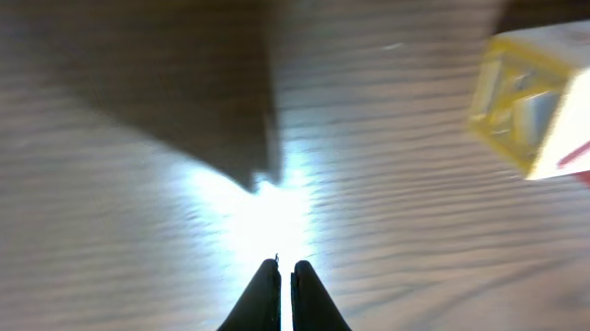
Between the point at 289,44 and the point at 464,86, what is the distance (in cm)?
5.5

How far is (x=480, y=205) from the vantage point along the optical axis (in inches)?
5.15

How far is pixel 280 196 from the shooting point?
10.9 cm

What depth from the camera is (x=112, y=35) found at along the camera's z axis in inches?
2.84

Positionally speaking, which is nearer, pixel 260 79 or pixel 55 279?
pixel 260 79

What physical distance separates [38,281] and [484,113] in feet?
0.508

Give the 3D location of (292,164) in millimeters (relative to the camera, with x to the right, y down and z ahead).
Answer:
(-1, 0, 102)

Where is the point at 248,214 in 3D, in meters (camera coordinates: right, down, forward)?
(-0.016, 0.016, 0.110)

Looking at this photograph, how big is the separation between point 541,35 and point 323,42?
0.184 ft

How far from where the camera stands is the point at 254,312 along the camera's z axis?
0.210 feet

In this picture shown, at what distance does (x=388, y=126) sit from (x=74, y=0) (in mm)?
85

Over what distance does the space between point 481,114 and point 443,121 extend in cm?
1.0

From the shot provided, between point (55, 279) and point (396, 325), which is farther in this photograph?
point (396, 325)

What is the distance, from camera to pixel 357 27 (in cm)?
8.2

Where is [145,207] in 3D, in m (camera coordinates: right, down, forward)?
(-0.046, 0.013, 0.101)

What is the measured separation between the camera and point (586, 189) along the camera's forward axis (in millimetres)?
138

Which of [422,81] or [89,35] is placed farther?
[422,81]

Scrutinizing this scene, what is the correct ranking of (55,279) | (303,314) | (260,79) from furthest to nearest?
1. (55,279)
2. (260,79)
3. (303,314)

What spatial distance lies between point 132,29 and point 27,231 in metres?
0.072

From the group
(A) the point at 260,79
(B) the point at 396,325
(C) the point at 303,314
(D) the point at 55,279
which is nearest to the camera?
(C) the point at 303,314

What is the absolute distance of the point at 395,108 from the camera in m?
0.098

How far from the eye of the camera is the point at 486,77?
94 mm

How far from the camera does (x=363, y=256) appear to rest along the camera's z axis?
0.135m
